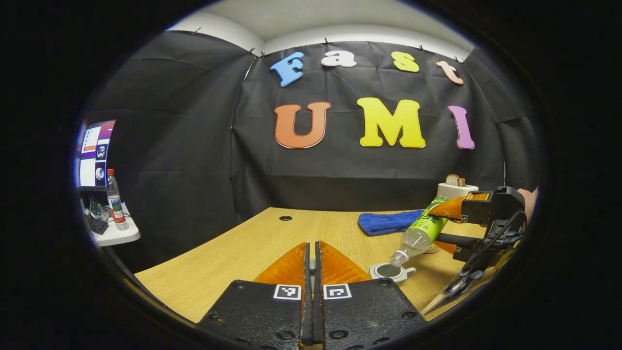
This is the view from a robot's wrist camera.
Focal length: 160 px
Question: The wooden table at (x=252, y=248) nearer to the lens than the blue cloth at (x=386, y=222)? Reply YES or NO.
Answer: YES

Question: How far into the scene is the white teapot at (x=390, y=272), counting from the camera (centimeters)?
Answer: Roughly 17.6 cm from the viewpoint.

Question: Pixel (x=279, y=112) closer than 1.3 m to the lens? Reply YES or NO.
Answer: YES

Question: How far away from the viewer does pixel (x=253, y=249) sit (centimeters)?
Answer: Estimated at 34.6 cm.

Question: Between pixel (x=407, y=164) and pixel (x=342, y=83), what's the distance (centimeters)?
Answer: ~59.6 cm

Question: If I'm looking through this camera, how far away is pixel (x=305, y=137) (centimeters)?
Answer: Pixel (x=305, y=137) sits about 75.4 cm away.

